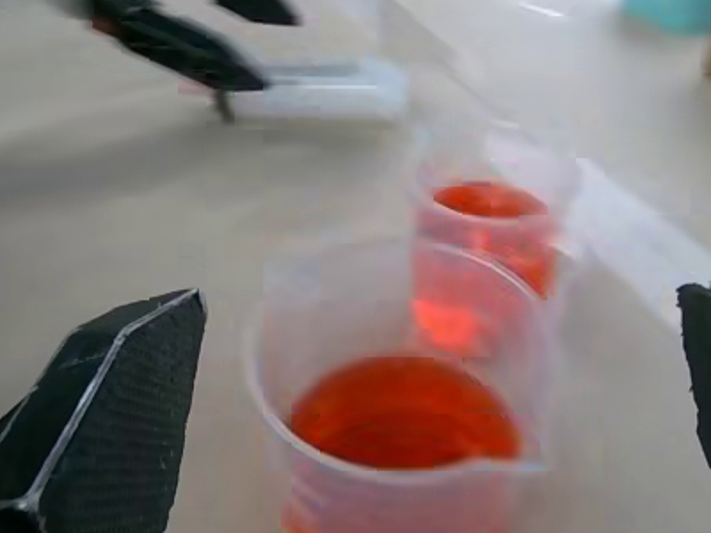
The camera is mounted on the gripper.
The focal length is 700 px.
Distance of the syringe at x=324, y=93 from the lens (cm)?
The camera is 45.8 centimeters from the syringe at x=324, y=93.
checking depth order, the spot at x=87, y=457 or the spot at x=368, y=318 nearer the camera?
The spot at x=87, y=457, by the look of it.
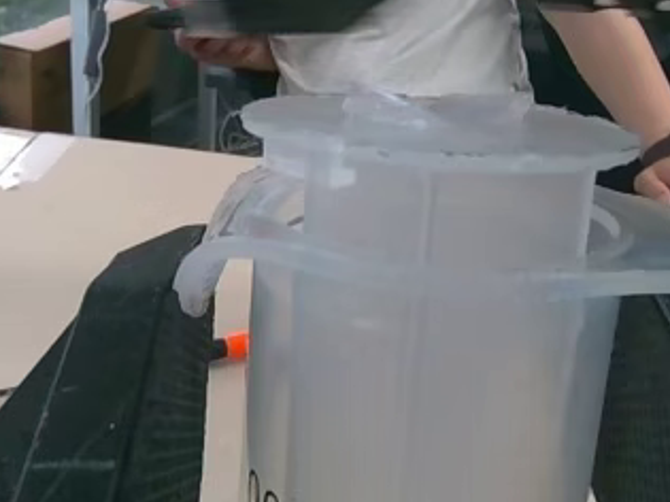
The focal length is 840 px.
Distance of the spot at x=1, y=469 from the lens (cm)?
The camera is 6.3 centimeters from the spot at x=1, y=469.
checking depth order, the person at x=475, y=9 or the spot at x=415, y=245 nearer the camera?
The spot at x=415, y=245, by the look of it.
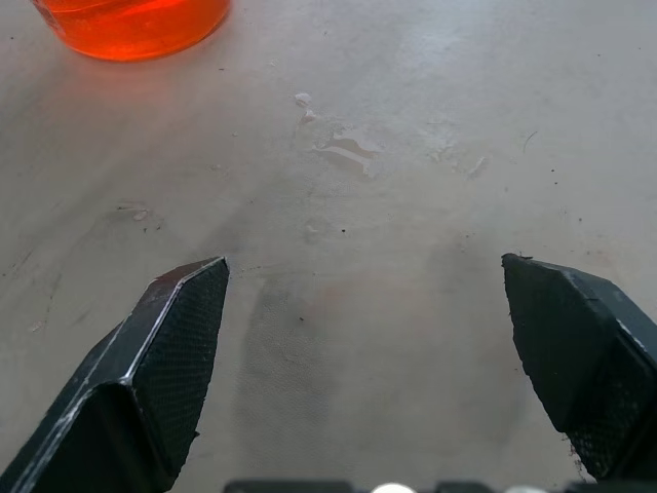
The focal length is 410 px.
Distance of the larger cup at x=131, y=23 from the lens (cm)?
The camera is 15.0 centimeters from the larger cup at x=131, y=23.
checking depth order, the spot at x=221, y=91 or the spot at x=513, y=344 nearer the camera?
The spot at x=513, y=344, by the look of it.
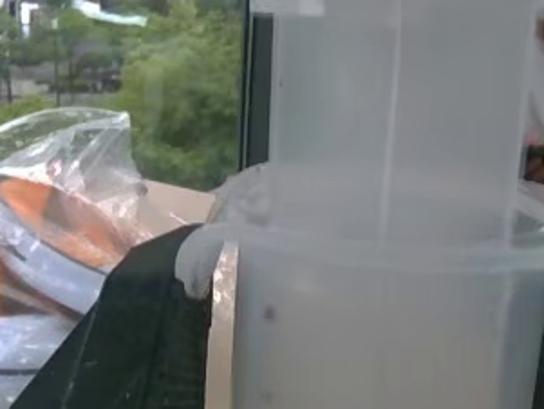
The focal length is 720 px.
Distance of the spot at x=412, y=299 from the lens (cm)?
The camera is 7.5 centimeters from the spot at x=412, y=299.
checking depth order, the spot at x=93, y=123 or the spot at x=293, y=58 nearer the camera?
The spot at x=293, y=58, by the look of it.
